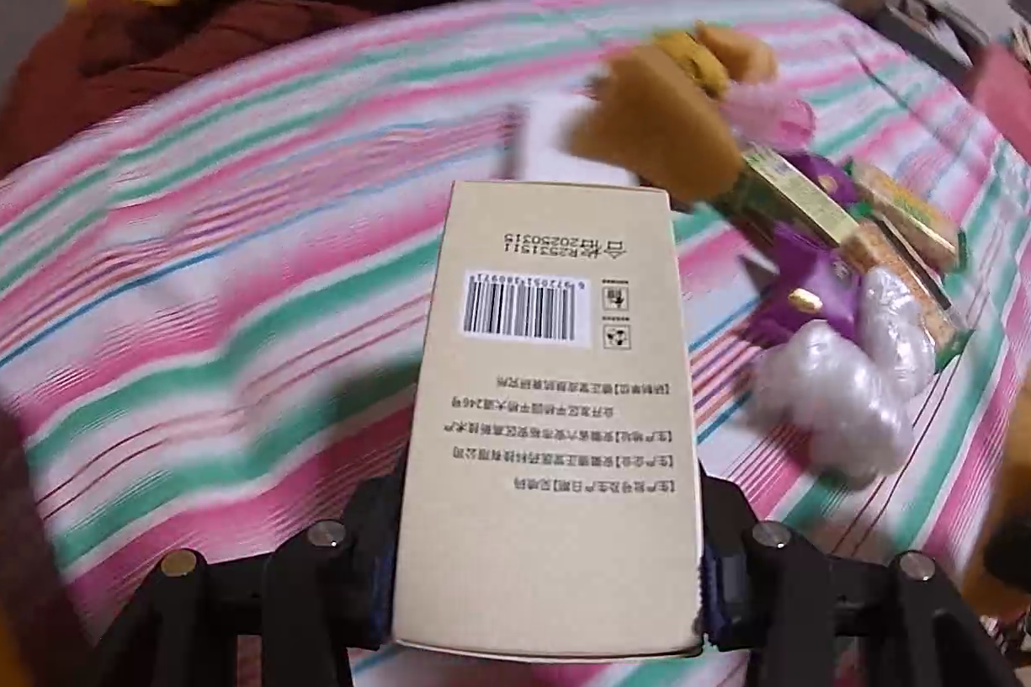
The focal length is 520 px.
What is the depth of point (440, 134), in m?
0.270
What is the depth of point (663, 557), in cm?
7.4
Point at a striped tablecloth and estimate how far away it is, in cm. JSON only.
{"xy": [222, 299], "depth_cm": 19.4}
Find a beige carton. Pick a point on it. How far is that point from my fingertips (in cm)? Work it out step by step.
Where the fingertips would meet: pixel (544, 431), depth ≈ 13.1 cm
Beige carton: pixel (550, 383), depth ≈ 9.1 cm
Ahead = object depth − fingertip depth = 9.1 − 13.1 = -4.0 cm
Right of the fingertips ≈ 0.1 cm
Down from the fingertips ≈ -1.9 cm
Total distance = √(ahead² + right² + down²) = √((-4.0)² + 0.1² + (-1.9)²) = 4.4 cm
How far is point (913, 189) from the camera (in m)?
0.330
